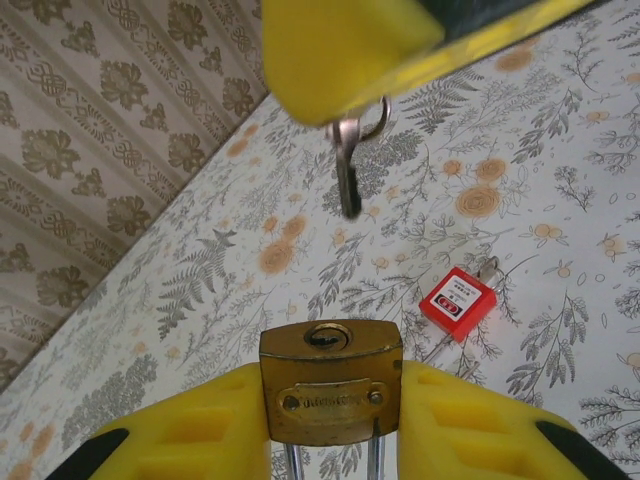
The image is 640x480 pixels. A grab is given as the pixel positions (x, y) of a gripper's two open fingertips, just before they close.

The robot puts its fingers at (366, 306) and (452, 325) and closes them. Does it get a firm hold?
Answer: No

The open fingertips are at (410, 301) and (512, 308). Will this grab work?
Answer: Yes

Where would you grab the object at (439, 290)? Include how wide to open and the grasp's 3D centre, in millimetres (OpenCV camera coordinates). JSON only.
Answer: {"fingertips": [[429, 338], [486, 278]], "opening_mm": 68, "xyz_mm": [108, 54, 310]}

